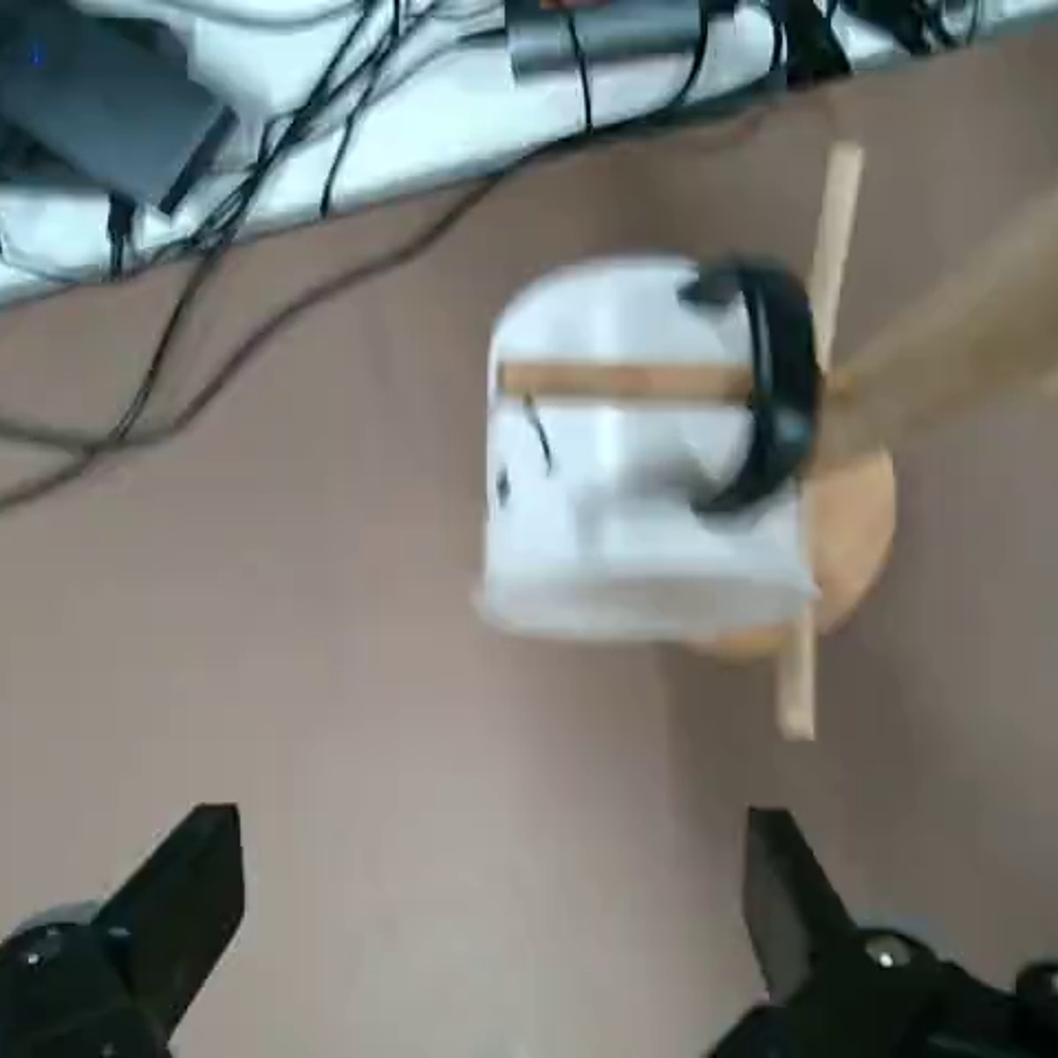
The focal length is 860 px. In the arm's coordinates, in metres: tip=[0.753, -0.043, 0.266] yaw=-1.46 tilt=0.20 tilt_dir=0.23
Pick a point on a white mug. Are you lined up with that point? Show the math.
White mug: pixel (618, 474)
Spot straight below the gripper: (549, 684)
Offset right in the image ≈ 0.024 m
Offset up in the image ≈ 0.068 m
Image right, in the arm's axes = (cos(yaw), sin(yaw)) = (cos(-1.46), sin(-1.46)) = (0.111, -0.994)
Image up, in the arm's axes = (-sin(yaw), cos(yaw)) = (0.994, 0.111)
Move = offset right × image right + offset up × image up = 0.024 × (0.111, -0.994) + 0.068 × (0.994, 0.111) = (0.070, -0.016) m
Goal = tip + move = (0.753, -0.043) + (0.070, -0.016) = (0.823, -0.059) m
Distance to move = √(0.070² + (-0.016)²) = 0.072 m
Lined up (within 0.02 m)? 0.072 ≥ 0.02, so no
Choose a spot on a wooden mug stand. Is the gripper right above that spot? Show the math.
Wooden mug stand: pixel (851, 530)
Spot straight below the gripper: (549, 684)
Offset right in the image ≈ 0.142 m
Offset up in the image ≈ 0.074 m
Image right, in the arm's axes = (cos(yaw), sin(yaw)) = (cos(-1.46), sin(-1.46)) = (0.111, -0.994)
Image up, in the arm's axes = (-sin(yaw), cos(yaw)) = (0.994, 0.111)
Move = offset right × image right + offset up × image up = 0.142 × (0.111, -0.994) + 0.074 × (0.994, 0.111) = (0.089, -0.133) m
Goal = tip + move = (0.753, -0.043) + (0.089, -0.133) = (0.842, -0.176) m
Distance to move = √(0.089² + (-0.133)²) = 0.160 m
Lined up (within 0.02 m)? 0.160 ≥ 0.02, so no
